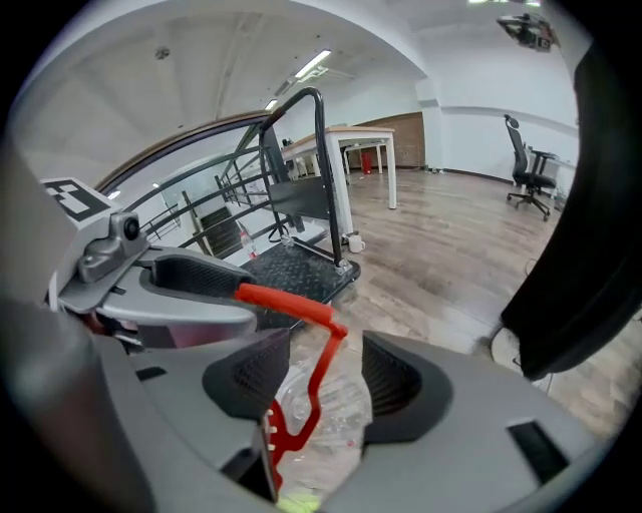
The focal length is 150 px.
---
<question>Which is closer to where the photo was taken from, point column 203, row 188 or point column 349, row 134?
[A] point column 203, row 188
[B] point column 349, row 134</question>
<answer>B</answer>
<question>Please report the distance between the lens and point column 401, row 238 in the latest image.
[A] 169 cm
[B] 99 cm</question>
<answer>B</answer>
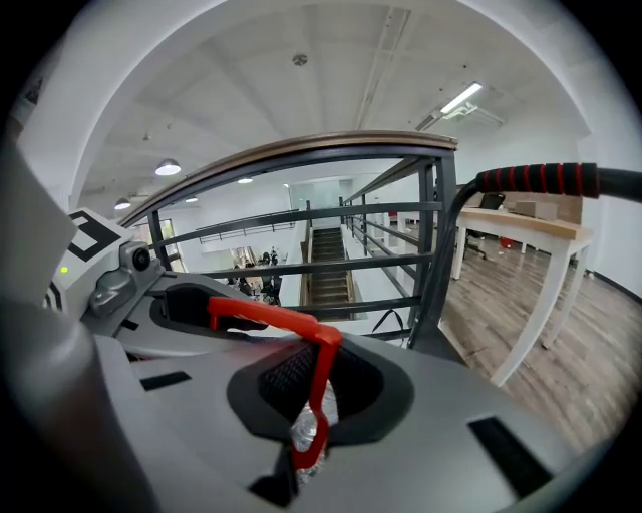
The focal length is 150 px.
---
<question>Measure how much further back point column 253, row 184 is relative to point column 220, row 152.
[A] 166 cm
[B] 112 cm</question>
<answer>A</answer>
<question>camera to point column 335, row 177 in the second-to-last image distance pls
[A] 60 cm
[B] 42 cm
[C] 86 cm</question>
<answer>C</answer>
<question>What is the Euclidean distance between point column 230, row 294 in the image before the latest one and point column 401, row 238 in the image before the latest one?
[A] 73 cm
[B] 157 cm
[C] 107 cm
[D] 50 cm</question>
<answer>C</answer>
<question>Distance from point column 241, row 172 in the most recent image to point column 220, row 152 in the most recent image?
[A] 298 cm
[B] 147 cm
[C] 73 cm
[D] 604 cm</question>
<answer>D</answer>
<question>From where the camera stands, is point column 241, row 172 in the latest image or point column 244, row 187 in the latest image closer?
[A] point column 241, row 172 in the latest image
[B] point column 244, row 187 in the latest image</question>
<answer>A</answer>
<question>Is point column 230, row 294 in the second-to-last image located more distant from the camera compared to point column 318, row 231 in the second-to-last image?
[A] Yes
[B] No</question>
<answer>B</answer>
